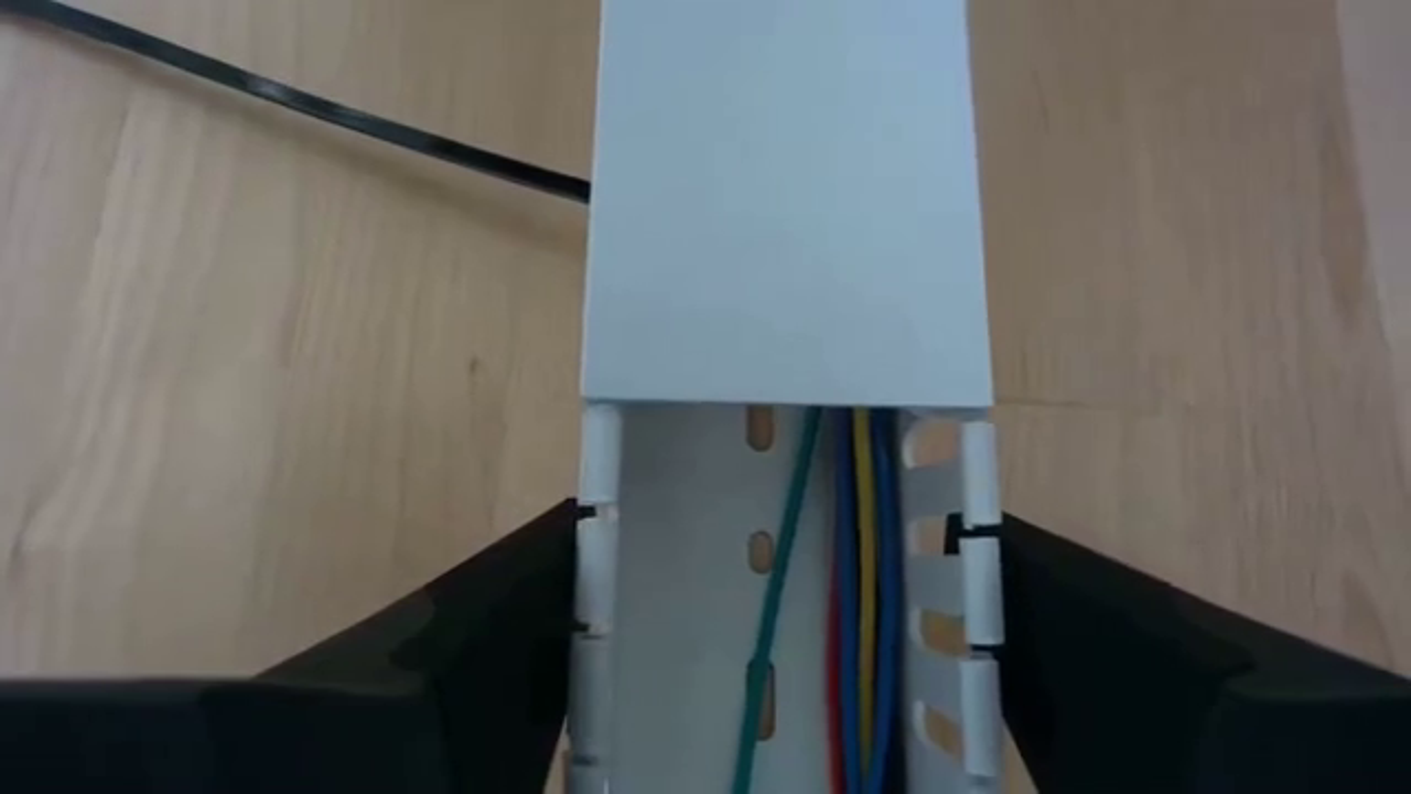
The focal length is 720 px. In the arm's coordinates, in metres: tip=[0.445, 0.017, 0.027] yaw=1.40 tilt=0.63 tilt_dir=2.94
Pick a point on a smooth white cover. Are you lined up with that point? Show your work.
Smooth white cover: pixel (788, 201)
Where the gripper would land if it went straight down: (770, 536)
Error right in the image ≈ 0.000 m
Error up in the image ≈ 0.036 m
Image right, in the arm's axes = (cos(yaw), sin(yaw)) = (cos(1.40), sin(1.40)) = (0.170, 0.985)
Image up, in the arm's axes = (-sin(yaw), cos(yaw)) = (-0.985, 0.170)
Move = error right × image right + error up × image up = 0.000 × (0.170, 0.985) + 0.036 × (-0.985, 0.170) = (-0.035, 0.006) m
Target = tip + move = (0.445, 0.017) + (-0.035, 0.006) = (0.410, 0.023) m
Length of the move = √((-0.035)² + 0.006²) = 0.036 m
Lined up (within 0.02 m)? 0.036 ≥ 0.02, so no
